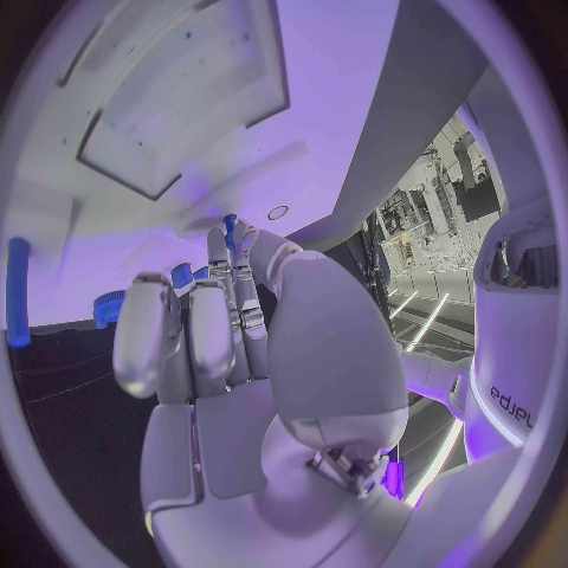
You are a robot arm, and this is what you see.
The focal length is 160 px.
Q: Let me know the depth of the point at (386, 141).
A: 0.110 m
Q: Which object, the point at (347, 114) or the point at (318, 215), has more distance to the camera?
A: the point at (318, 215)
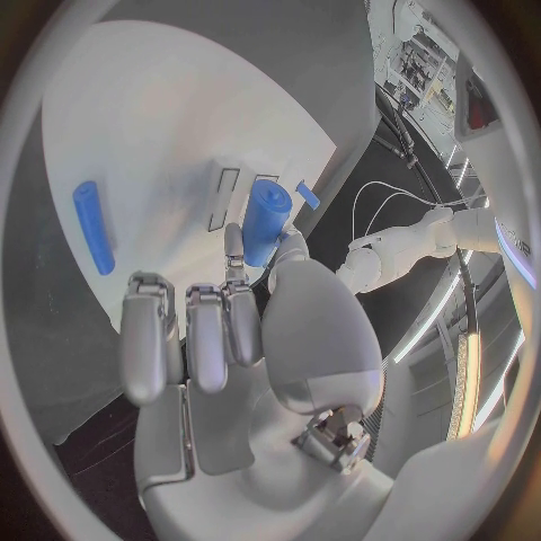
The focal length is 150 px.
Q: Let me know the depth of the point at (377, 213).
A: 0.555 m
Q: Which object, the point at (163, 271) or the point at (237, 134), has more distance to the camera?
A: the point at (163, 271)
